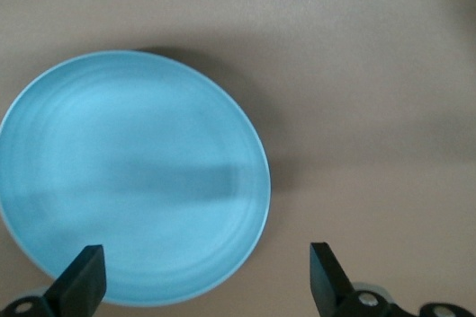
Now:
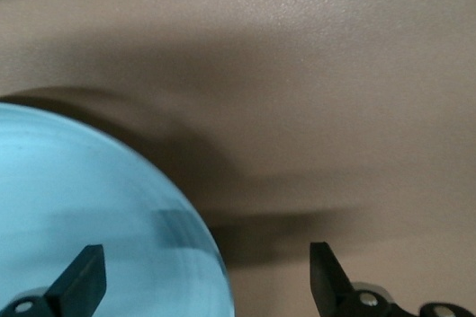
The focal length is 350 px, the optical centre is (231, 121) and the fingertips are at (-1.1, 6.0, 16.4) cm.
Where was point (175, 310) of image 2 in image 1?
[224, 206]
